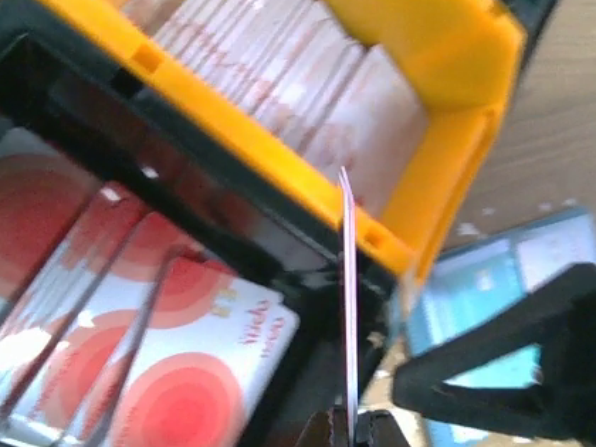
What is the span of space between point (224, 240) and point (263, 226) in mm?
45

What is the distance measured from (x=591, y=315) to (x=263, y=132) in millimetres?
119

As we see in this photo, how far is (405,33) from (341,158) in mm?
63

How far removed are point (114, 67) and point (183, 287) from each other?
0.285 feet

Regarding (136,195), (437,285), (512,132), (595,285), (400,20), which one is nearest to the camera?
(595,285)

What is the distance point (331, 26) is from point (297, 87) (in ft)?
0.120

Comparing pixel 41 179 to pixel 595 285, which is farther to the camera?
pixel 41 179

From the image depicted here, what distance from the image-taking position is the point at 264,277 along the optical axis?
0.240 m

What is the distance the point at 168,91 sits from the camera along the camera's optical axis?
0.163 m

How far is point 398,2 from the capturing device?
0.239m

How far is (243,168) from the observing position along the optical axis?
0.171m

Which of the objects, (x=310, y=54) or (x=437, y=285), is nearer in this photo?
(x=310, y=54)

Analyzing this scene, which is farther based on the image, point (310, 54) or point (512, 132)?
point (512, 132)

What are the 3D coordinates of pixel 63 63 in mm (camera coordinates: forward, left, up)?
(155, 62, 42)

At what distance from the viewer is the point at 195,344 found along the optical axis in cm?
21.7

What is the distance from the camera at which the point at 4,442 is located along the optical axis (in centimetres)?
18.9

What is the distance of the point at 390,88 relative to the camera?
0.269 meters

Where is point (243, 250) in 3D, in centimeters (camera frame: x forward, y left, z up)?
(23.1, 2.2, -1.1)

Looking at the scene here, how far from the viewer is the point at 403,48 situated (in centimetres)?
26.0

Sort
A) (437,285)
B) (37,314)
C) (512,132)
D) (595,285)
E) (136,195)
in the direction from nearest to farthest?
(595,285), (37,314), (136,195), (437,285), (512,132)

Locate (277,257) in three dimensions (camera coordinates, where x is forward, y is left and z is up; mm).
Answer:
(214, 8, -13)

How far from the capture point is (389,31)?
10.03 inches

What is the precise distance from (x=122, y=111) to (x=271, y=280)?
0.104 m
